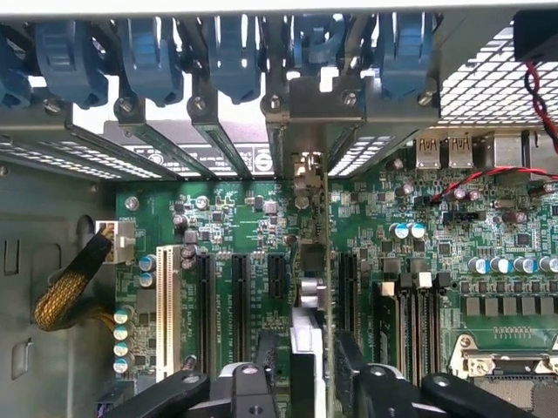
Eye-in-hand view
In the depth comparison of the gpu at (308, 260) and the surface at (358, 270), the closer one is the gpu at (308, 260).
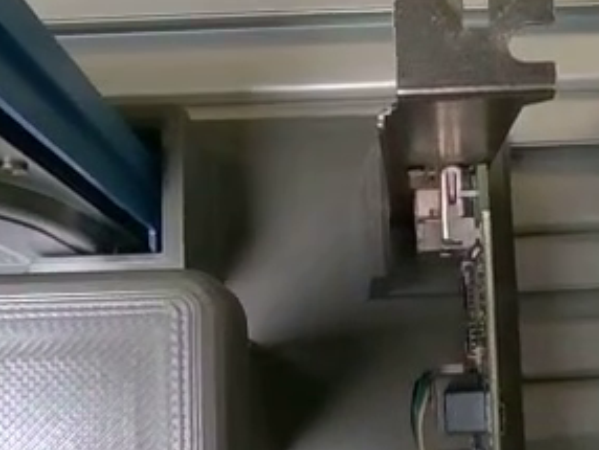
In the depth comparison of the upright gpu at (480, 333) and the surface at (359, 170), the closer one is the upright gpu at (480, 333).
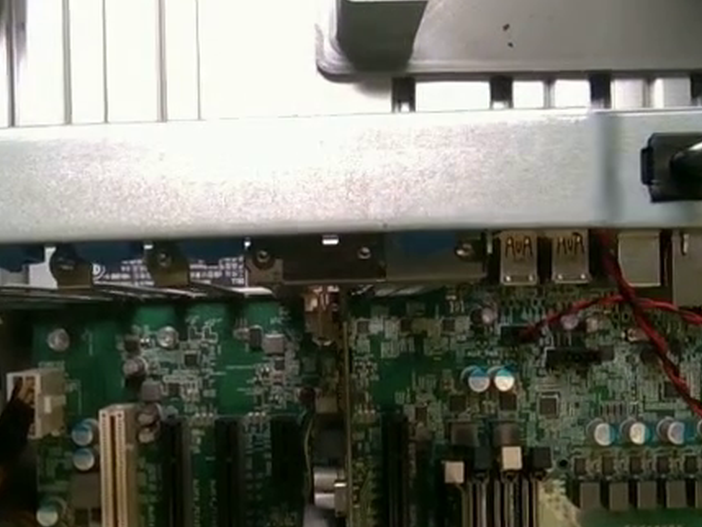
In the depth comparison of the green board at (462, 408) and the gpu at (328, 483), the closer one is the gpu.
